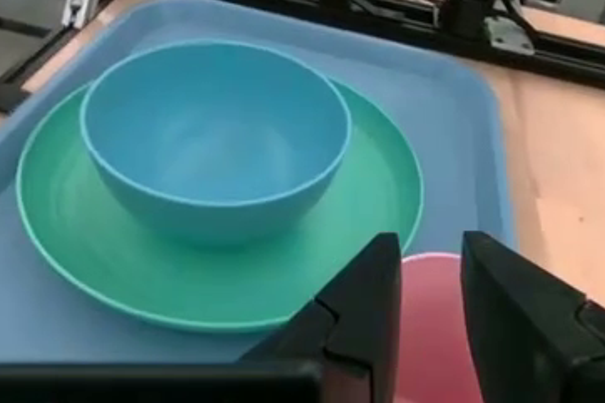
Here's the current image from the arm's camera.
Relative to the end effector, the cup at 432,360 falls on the right.
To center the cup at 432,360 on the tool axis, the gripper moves 0.7 in right and 5.1 in down.
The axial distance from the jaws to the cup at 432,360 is 4.6 in.
